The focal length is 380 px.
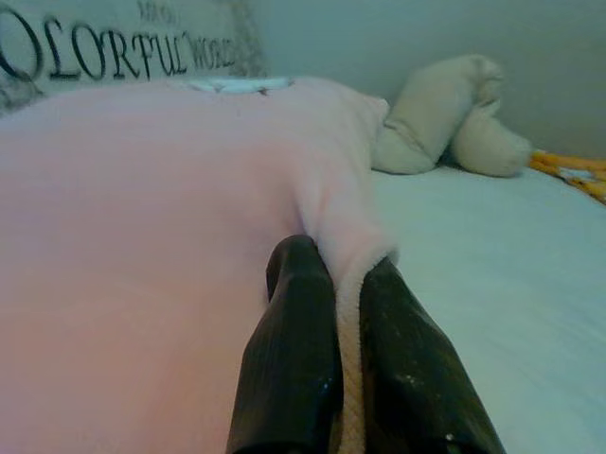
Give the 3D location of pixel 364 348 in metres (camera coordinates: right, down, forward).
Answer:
(0.010, 0.020, 0.062)

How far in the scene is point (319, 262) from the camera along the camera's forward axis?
8.0cm

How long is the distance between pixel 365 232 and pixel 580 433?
362mm

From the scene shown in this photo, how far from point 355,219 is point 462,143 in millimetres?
1030

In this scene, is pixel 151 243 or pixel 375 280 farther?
pixel 151 243

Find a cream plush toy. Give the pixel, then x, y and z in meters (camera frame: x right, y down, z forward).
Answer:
(444, 118), at (0.360, -0.273, 0.973)

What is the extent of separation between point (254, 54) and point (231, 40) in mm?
181

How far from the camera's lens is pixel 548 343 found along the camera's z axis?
0.42m

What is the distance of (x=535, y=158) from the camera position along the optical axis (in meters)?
1.11

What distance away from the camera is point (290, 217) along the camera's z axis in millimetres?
108

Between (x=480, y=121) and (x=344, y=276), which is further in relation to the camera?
(x=480, y=121)

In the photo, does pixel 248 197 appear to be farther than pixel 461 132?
No

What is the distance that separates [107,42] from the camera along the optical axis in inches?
17.33

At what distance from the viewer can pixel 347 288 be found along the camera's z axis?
7.0 cm

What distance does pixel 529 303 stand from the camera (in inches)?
19.35

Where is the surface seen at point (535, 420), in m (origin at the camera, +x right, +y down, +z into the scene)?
(0.198, 0.165, 0.328)

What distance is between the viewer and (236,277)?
0.11m

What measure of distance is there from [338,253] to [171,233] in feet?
0.20
